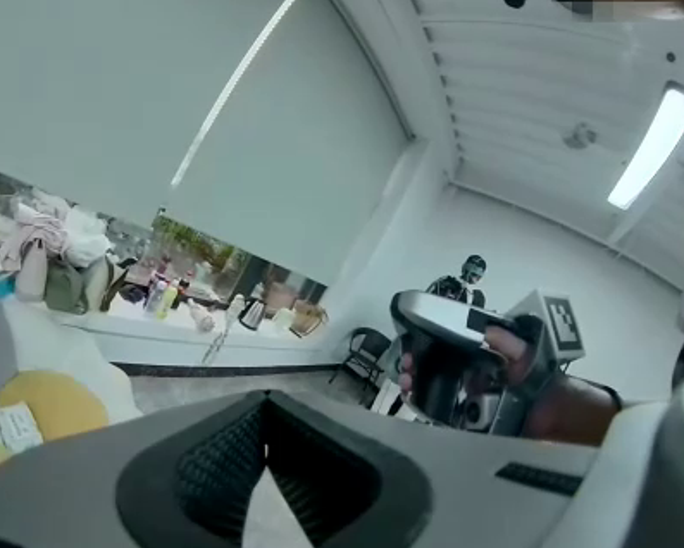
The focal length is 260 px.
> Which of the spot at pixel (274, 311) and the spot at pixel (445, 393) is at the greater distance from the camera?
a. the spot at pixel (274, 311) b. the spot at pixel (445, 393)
a
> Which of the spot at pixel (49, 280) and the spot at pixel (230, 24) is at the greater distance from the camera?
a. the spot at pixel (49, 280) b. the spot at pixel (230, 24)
b
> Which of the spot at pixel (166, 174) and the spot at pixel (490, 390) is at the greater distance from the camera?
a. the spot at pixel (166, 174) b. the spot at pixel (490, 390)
a
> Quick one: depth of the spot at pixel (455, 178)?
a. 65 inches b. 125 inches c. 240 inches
b
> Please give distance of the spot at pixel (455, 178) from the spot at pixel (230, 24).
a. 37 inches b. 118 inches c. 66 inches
b
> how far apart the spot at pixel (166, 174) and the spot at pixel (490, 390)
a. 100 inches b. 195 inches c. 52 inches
c
